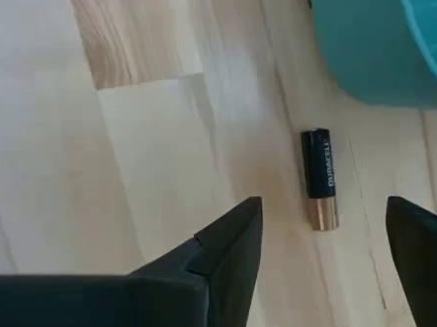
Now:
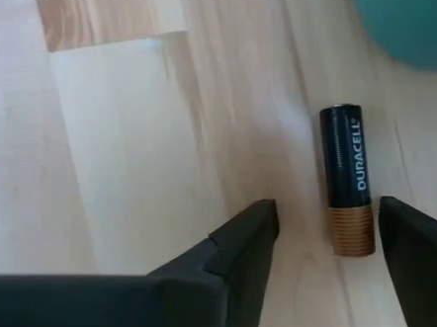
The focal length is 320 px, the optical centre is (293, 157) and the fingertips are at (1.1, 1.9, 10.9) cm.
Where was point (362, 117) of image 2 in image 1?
[330, 137]
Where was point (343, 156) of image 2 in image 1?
[318, 164]
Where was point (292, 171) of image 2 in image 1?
[280, 173]
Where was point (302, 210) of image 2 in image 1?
[287, 201]
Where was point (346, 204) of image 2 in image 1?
[320, 196]
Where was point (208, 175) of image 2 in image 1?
[221, 177]
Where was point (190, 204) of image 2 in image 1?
[209, 198]
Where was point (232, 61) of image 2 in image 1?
[237, 95]
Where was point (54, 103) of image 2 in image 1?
[101, 127]
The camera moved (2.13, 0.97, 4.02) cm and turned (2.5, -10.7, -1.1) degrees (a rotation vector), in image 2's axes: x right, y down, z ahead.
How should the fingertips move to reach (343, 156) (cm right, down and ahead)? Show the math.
Same point in image 1: (318, 164)
Lens distortion: small
With the camera's turn undone = (318, 164) rotated by (-2.5, 10.7, 1.1) degrees = (380, 180)
Disparity in x = 380 - 343 = 37 px
Pixels from centre = 380 - 293 = 87 px
Depth = (focal length · move right - pixels from centre · move ahead) / disparity = (320 · 2.13 - 87 · 4.02) / 37 = (681.6 - 349.74) / 37 = 331.86 / 37 = 9.0 cm
Right of the camera = (x - centre x) · depth / focal length = (343 - 293) · 9.0 / 320 = 1.4 cm
Down from the camera = (y - centre y) · depth / focal length = (156 - 157) · 9.0 / 320 = 0.0 cm
From the fingertips = (right, down, depth) - fingertips = (1.4, 0.0, 9.0) - (1.1, 1.9, 10.9) = (0.3, -1.9, -1.9) cm
Is that point where the fingertips would close? no
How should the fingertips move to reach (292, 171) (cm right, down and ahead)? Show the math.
Same point in image 1: (280, 173)
Lens distortion: small
With the camera's turn undone = (280, 173) rotated by (-2.5, 10.7, 1.1) degrees = (340, 188)
Disparity in x = 340 - 292 = 48 px
Pixels from centre = 340 - 293 = 47 px
Depth = (focal length · move right - pixels from centre · move ahead) / disparity = (320 · 2.13 - 47 · 4.02) / 48 = (681.6 - 188.94) / 48 = 492.66 / 48 = 10.3 cm
Right of the camera = (x - centre x) · depth / focal length = (292 - 293) · 10.3 / 320 = 0.0 cm
Down from the camera = (y - centre y) · depth / focal length = (171 - 157) · 10.3 / 320 = 0.5 cm
From the fingertips = (right, down, depth) - fingertips = (0.0, 0.5, 10.3) - (1.1, 1.9, 10.9) = (-1.1, -1.4, -0.6) cm
Is that point where the fingertips would close? maybe
